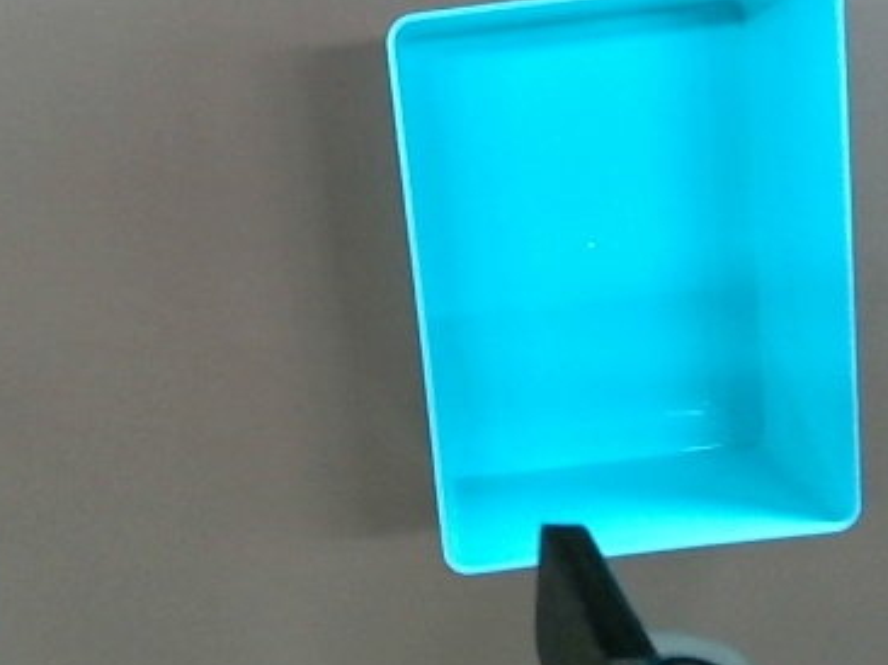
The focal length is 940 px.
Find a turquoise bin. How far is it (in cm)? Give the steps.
Pixel: (627, 156)
Edge pixels: (414, 294), (851, 246)
Apparent size = √((851 − 414)² + (294 − 246)²) = 440 px
Real size ≈ 25.7 cm
Depth = focal length × real size / apparent size = 940 × 25.7 / 440 = 54.9 cm
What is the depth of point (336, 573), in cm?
64.9
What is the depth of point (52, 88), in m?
0.600
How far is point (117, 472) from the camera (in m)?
0.639
